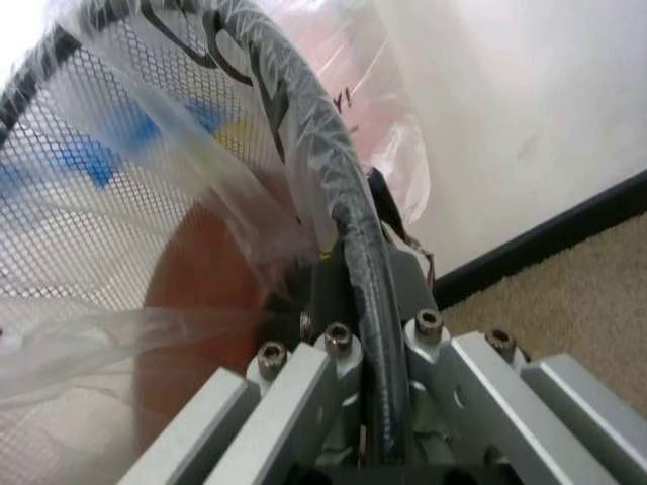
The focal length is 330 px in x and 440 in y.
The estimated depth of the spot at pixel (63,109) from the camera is 6.0 inches.
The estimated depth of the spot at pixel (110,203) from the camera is 7.2 inches.
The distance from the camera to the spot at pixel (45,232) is 6.9 inches.
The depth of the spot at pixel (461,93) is 15.0 inches.
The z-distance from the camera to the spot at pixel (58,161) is 6.5 inches.
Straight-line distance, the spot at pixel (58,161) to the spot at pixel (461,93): 15.1 inches.
